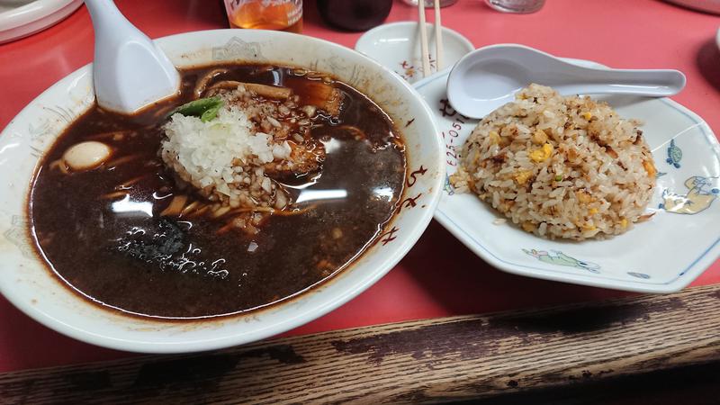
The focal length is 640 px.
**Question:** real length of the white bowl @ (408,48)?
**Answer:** 98 mm.

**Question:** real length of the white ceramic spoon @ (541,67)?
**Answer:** 165 mm.

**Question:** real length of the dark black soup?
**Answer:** 204 mm.

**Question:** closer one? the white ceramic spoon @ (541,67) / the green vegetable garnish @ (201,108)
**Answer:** The green vegetable garnish.

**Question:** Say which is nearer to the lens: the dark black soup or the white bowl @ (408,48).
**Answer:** The dark black soup.

